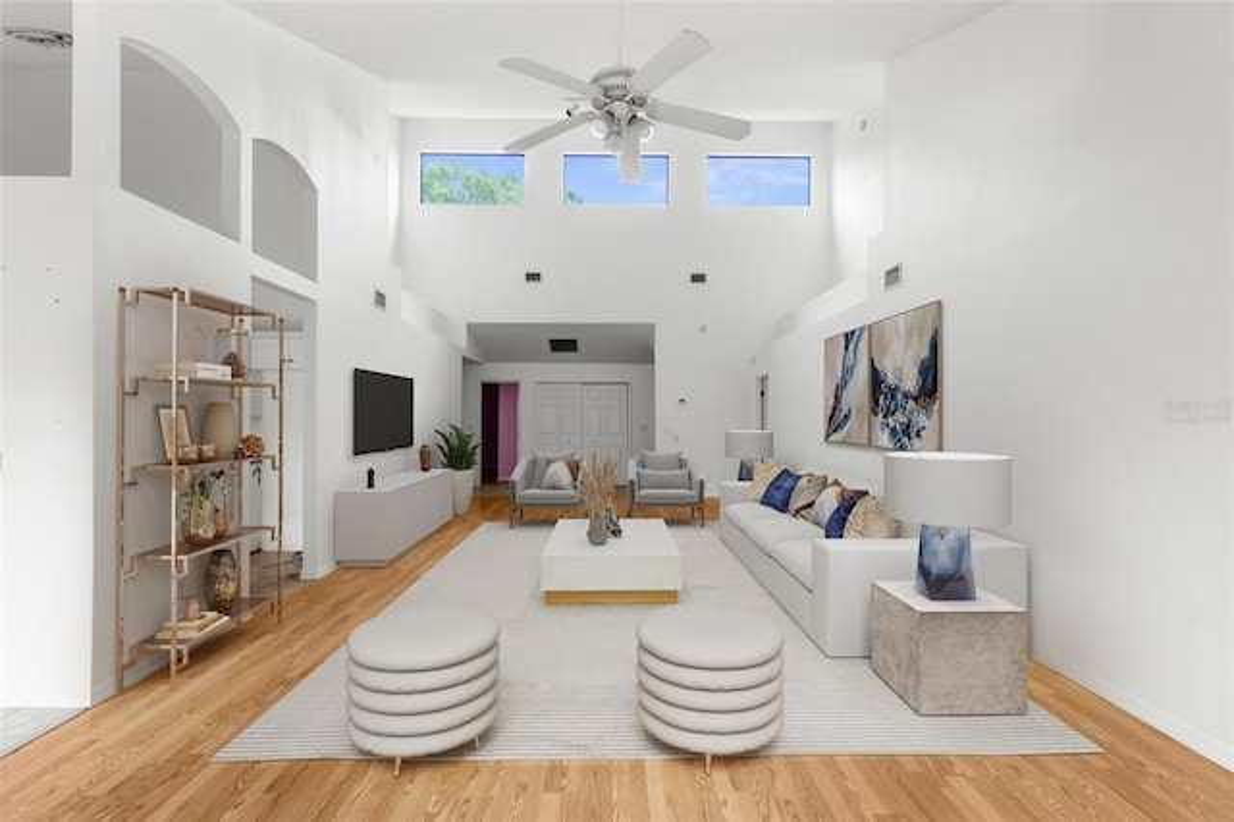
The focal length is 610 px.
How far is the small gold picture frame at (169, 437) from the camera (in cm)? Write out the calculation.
Edge pixels: (170, 405), (179, 459)
Physical size ≈ 29.2 cm
Size in the image = sqrt((179 - 170)^2 + (459 - 405)^2) = 55 px
Distance from the camera = focal length * physical size / size in the image = 610 * 29.2 / 55 = 323.9 cm
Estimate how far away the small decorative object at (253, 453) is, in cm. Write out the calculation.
Edge pixels: (262, 438), (257, 483)
Physical size ≈ 27.8 cm
Size in the image = sqrt((262 - 257)^2 + (483 - 438)^2) = 45 px
Distance from the camera = focal length * physical size / size in the image = 610 * 27.8 / 45 = 376.8 cm
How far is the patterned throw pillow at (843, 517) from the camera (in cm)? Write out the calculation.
Edge pixels: (857, 491), (829, 538)
Physical size ≈ 37.2 cm
Size in the image = sqrt((857 - 829)^2 + (538 - 491)^2) = 55 px
Distance from the camera = focal length * physical size / size in the image = 610 * 37.2 / 55 = 412.6 cm
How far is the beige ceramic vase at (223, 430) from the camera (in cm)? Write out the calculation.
Edge pixels: (219, 400), (219, 459)
Physical size ≈ 34.7 cm
Size in the image = 459 - 400 = 59 px
Distance from the camera = focal length * physical size / size in the image = 610 * 34.7 / 59 = 358.8 cm
